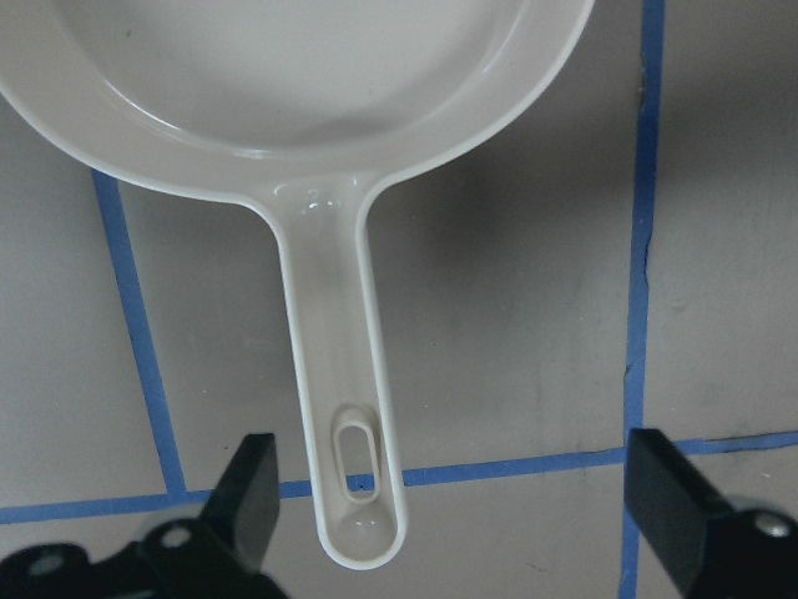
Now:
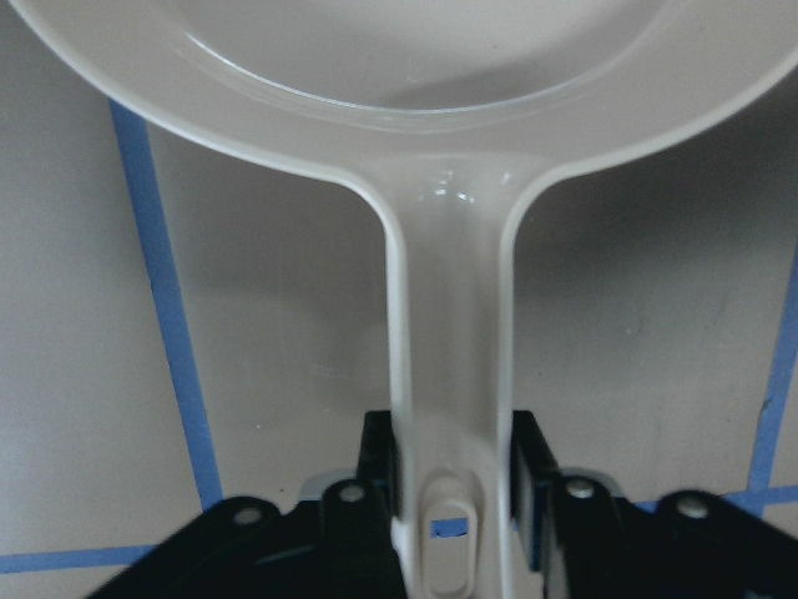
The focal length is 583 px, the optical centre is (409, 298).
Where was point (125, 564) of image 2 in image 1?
[97, 515]
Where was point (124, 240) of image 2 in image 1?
[95, 239]
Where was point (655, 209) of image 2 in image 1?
[511, 207]
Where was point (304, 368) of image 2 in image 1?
[240, 342]
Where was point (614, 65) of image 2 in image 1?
[461, 96]
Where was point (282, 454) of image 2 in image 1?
[225, 417]
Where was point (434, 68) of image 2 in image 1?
[326, 102]
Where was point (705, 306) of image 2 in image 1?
[563, 285]
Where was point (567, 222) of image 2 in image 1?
[443, 219]
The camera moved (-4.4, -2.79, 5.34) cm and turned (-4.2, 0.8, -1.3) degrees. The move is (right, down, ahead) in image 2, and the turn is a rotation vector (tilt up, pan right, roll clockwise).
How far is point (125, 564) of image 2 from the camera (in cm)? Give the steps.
Same point in image 1: (97, 515)
Lens distortion: small
Corrected for the turn = (97, 515) rotated by (4.2, -0.8, 1.3) degrees = (90, 462)
Disparity in y = 462 − 564 = -102 px
Pixels from centre = 462 − 298 = 164 px
Depth = (focal length × move down − pixels from centre × move ahead) ÷ disparity = (583 × (-2.79) − 164 × 5.34) ÷ (-102) = (-1626.57 − 875.76) ÷ (-102) = -2502.33 ÷ (-102) = 24.5 cm
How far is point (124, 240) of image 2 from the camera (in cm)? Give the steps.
Same point in image 1: (95, 239)
Lens distortion: small
Corrected for the turn = (95, 239) rotated by (4.2, -0.8, 1.3) degrees = (83, 187)
Disparity in y = 187 − 240 = -53 px
Pixels from centre = 187 − 298 = -111 px
Depth = (focal length × move down − pixels from centre × move ahead) ÷ disparity = (583 × (-2.79) − (-111) × 5.34) ÷ (-53) = (-1626.57 − (-592.74)) ÷ (-53) = -1033.83 ÷ (-53) = 19.5 cm
